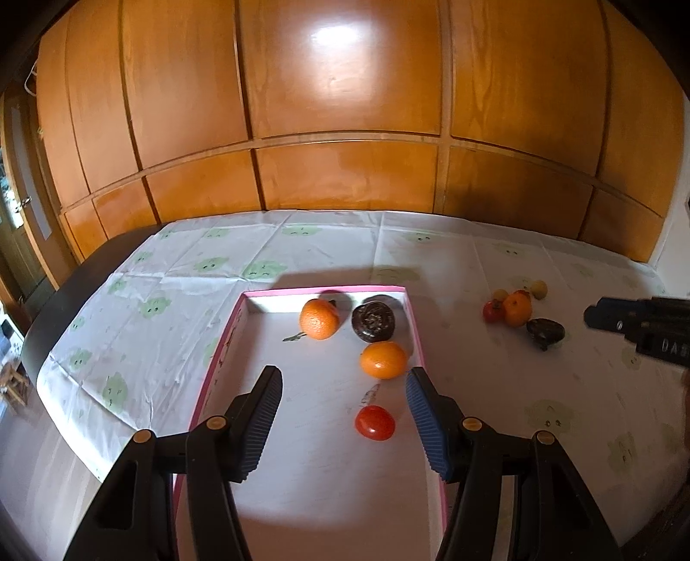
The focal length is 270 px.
<question>At what distance from the camera does the point at (270, 196) appear? Give it in centimeters. Just the number.</question>
<answer>53.6</answer>
<question>Depth to the point at (390, 483), please. Give it in centimeters. Just the number.</question>
<answer>16.1</answer>
<question>Compute the norm of the vector from the point at (424, 308) to the point at (552, 357). Give it in centimeters. Just the number.</question>
<answer>17.3</answer>
<question>Where along the depth axis is the point at (149, 282), counting from the camera? Give it in centimeters. Just the number.</question>
<answer>38.2</answer>
<question>The point at (330, 465) vs the point at (424, 308): is the first one nearer the camera? Write 1 for yes and 0 for no.</question>
<answer>1</answer>
<question>What distance is there between the point at (322, 210) and the point at (330, 465)? Give it in centimeters. Just the number.</question>
<answer>47.0</answer>
<question>From this vantage point, how far off is the point at (322, 210)? Give it in centimeters. Just the number.</question>
<answer>52.4</answer>
